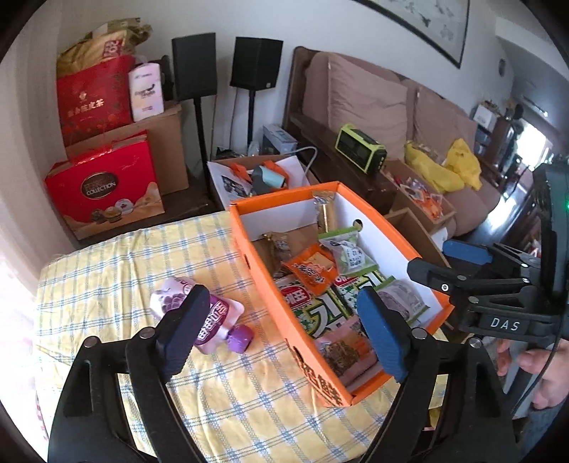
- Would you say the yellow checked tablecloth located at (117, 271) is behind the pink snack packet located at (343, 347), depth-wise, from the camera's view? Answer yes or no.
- yes
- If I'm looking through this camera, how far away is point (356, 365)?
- roughly 7.2 in
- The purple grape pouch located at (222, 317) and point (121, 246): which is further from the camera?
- point (121, 246)
